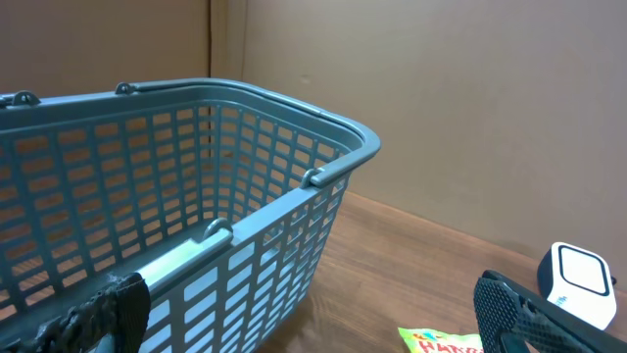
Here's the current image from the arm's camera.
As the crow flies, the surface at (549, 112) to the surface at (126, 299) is 69.7cm.
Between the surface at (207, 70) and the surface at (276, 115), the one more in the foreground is the surface at (276, 115).
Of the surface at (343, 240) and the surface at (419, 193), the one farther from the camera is the surface at (419, 193).
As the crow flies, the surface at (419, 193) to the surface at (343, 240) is 22.7cm.
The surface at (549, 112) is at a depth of 57.0cm.
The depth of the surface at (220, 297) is 23.0cm.
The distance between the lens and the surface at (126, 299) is 8.0cm.
